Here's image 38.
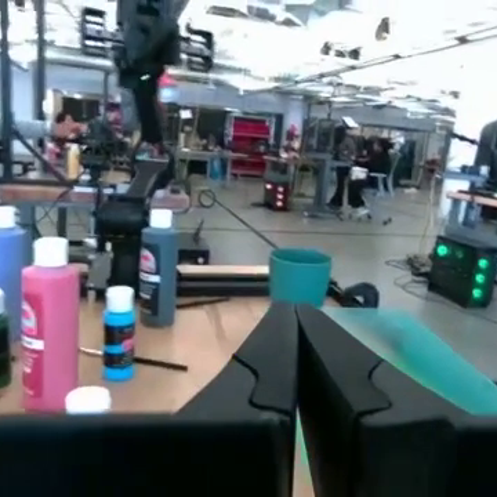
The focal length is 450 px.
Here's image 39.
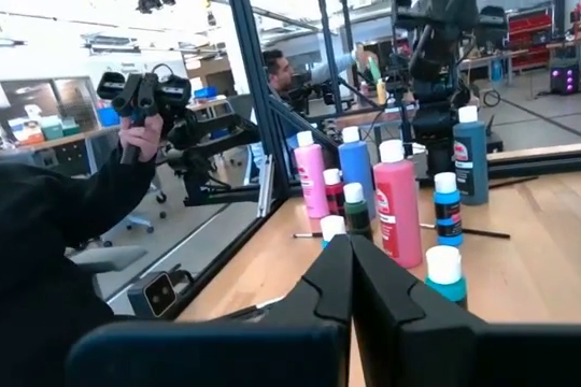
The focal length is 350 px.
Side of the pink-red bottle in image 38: left.
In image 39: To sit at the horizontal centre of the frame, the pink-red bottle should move left.
